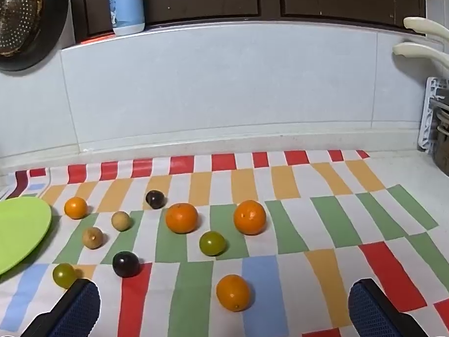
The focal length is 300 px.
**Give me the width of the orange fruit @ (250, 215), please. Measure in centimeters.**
3.9 centimeters

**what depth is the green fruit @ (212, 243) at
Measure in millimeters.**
333 millimeters

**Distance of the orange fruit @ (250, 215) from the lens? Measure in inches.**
14.0 inches

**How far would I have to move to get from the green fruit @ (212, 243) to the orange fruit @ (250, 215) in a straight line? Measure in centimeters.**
5.7 centimeters

